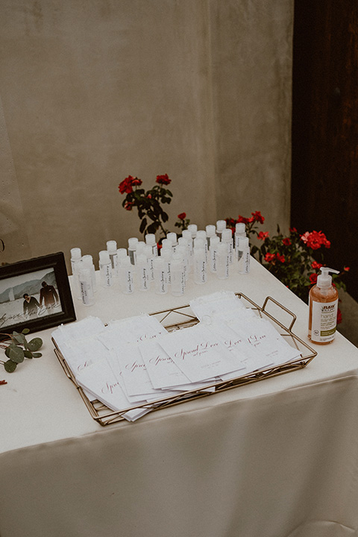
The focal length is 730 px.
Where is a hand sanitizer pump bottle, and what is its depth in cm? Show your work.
Position in the image: (323, 309)
Edge pixels: (321, 344), (326, 267)
Span in pixels = sqrt((326 - 321)**2 + (344 - 267)**2) = 77 px
Actual span ~ 14.8 cm
Distance = focal length * actual span / span in pixels = 730 * 14.8 / 77 = 140.3 cm
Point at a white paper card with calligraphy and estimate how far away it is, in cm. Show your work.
Position in the image: (198, 353)
Edge pixels: (161, 335), (233, 370)
Span in pixels = sqrt((233 - 161)**2 + (370 - 335)**2) = 80 px
Actual span ~ 15.5 cm
Distance = focal length * actual span / span in pixels = 730 * 15.5 / 80 = 141.4 cm
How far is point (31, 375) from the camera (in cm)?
142.1
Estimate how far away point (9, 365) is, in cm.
142.9
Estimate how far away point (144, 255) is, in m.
1.689
